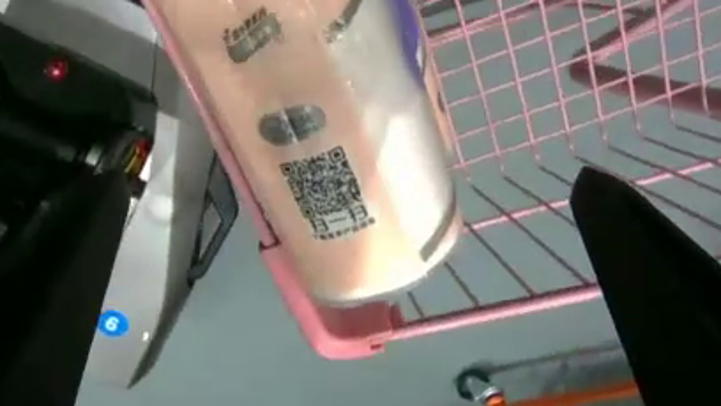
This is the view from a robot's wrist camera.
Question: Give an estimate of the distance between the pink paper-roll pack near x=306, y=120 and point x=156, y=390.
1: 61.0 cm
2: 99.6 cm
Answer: 2

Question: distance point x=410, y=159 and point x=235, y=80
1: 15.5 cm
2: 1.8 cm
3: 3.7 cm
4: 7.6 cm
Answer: 4

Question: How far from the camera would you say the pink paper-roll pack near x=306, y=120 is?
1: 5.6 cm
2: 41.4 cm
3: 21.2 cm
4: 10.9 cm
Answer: 3

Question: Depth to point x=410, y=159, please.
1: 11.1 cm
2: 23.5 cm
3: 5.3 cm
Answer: 2

